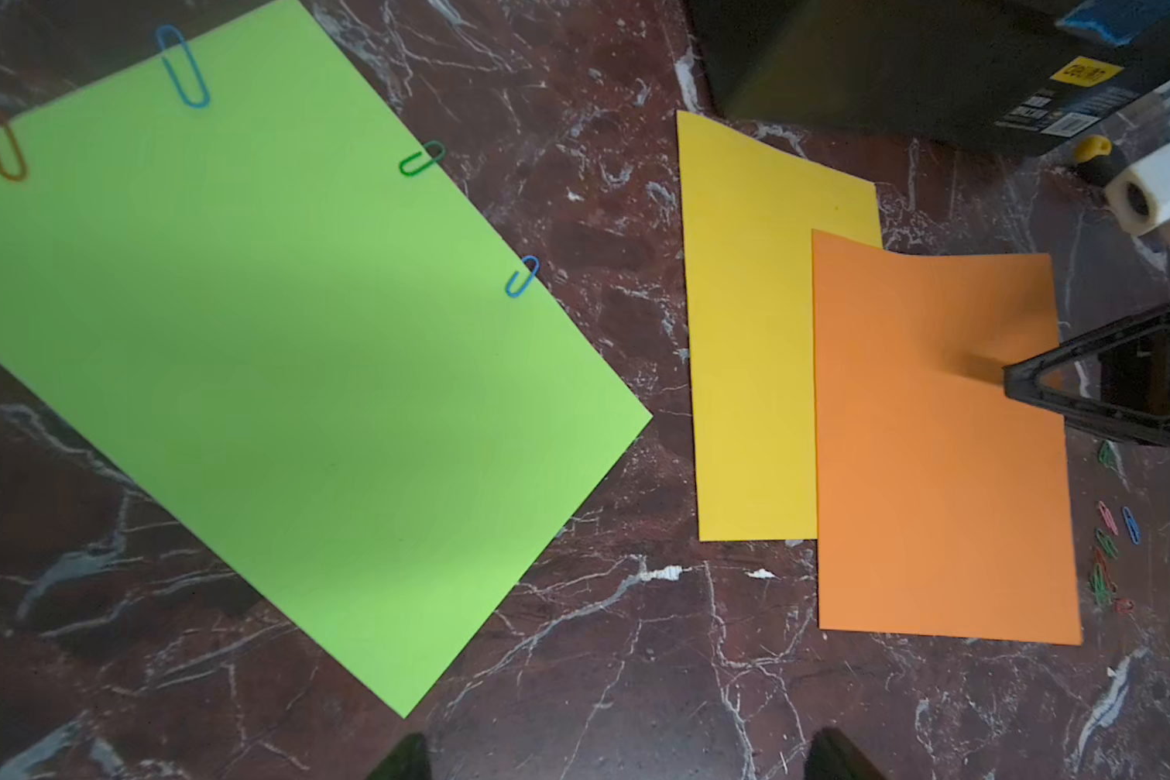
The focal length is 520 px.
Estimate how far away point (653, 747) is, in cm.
21.4
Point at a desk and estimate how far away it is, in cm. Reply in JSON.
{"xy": [682, 676], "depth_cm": 22.5}
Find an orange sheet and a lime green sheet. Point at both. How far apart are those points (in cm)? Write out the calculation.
Orange sheet: at (934, 475), depth ≈ 30.9 cm
Lime green sheet: at (241, 355), depth ≈ 17.6 cm
Difference in the image plane ≈ 31.8 cm
Depth difference = 30.9 - 17.6 = 13.3 cm
Straight-line distance = √(difference in the image plane² + depth difference²) = √(31.8² + 13.3²) = 34.5 cm
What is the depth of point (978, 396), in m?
0.33
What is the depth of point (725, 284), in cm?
26.9
